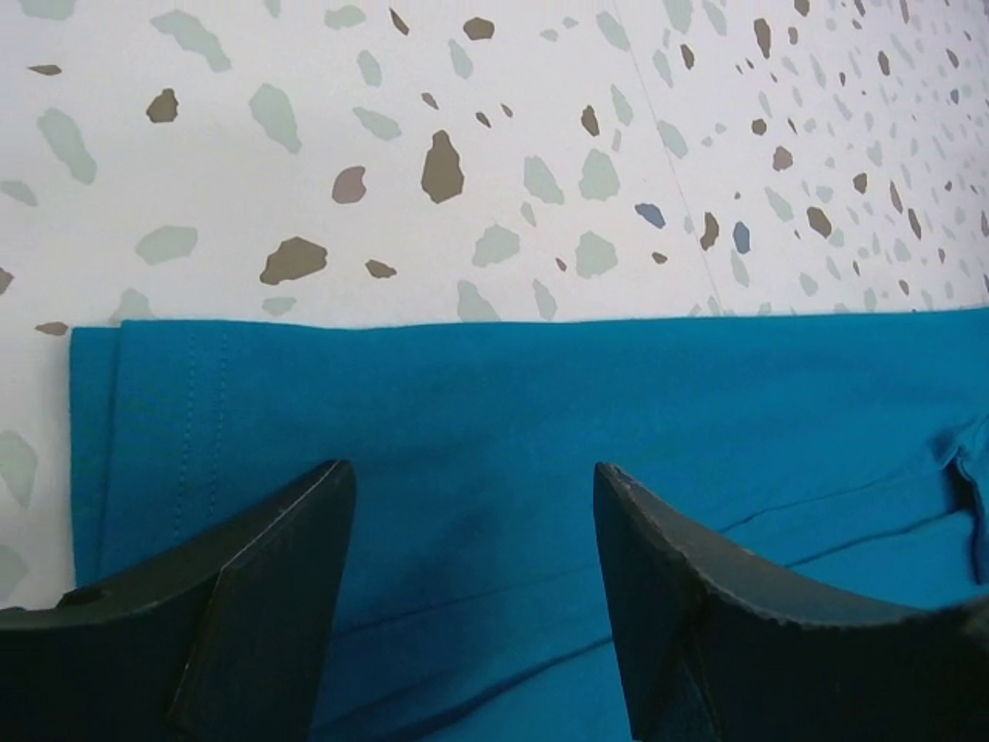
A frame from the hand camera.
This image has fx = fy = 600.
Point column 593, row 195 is 0 millimeters above the table.
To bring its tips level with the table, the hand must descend 23 millimeters.
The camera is 154 millimeters above the table.
